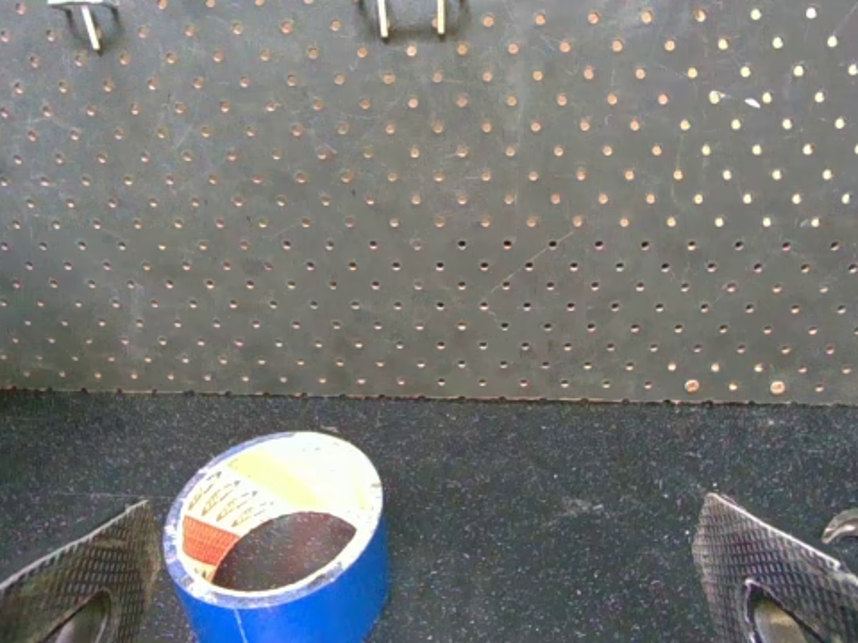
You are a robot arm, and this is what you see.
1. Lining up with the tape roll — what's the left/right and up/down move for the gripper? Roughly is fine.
left 3 in, down 6 in
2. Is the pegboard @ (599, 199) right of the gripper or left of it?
right
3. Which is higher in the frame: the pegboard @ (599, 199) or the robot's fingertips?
the pegboard @ (599, 199)
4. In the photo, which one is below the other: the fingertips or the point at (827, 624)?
the point at (827, 624)
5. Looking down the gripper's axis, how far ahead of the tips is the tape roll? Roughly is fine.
5 in
